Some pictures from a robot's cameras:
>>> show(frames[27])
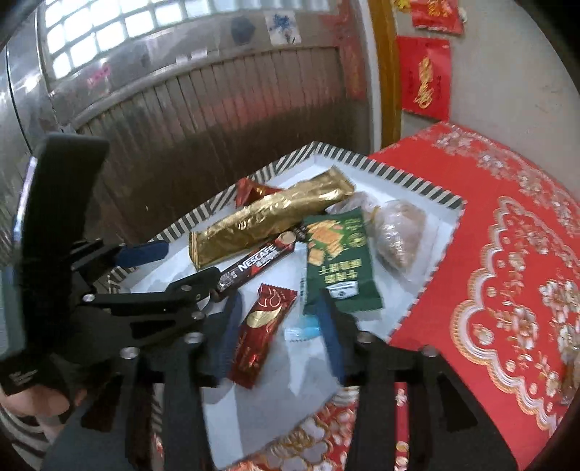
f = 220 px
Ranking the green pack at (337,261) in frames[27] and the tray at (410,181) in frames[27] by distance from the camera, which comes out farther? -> That's the tray.
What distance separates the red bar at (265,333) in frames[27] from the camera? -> It's roughly 6.0 in from the lens.
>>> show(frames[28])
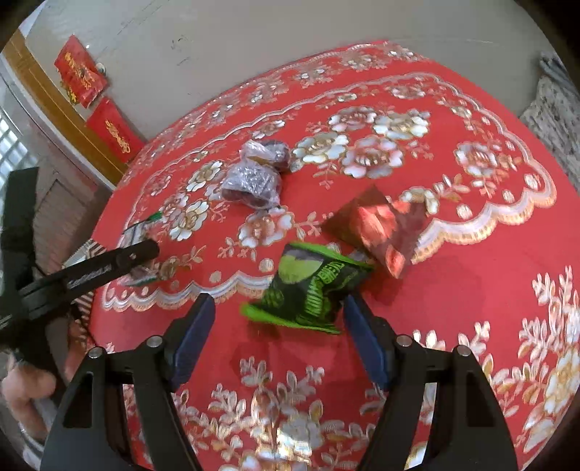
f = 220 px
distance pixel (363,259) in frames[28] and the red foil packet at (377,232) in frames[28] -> I'd say 1.4 in.
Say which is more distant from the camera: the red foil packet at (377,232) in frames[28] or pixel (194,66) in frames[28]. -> Pixel (194,66) in frames[28], it's more distant.
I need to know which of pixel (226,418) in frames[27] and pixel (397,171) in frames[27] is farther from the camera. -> It's pixel (397,171) in frames[27].
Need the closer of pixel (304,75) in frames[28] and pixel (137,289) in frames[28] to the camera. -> It's pixel (137,289) in frames[28].
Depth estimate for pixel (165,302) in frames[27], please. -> Depth: 4.3 in.
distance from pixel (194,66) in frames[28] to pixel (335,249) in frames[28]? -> About 25.0 in, straight-line.
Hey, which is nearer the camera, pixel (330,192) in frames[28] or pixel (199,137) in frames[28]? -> Pixel (330,192) in frames[28], by the look of it.
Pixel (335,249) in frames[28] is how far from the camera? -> The camera is 5.8 in from pixel (335,249) in frames[28].
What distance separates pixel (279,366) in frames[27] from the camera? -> 5.6 in from the camera.
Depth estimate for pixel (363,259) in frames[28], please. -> About 5.3 in from the camera.
